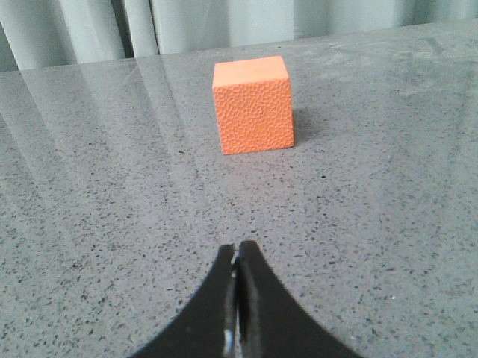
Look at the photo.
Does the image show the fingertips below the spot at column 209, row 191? yes
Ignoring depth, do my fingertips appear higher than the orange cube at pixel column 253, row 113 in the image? no
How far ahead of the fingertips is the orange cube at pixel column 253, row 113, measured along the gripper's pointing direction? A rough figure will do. 0.19m
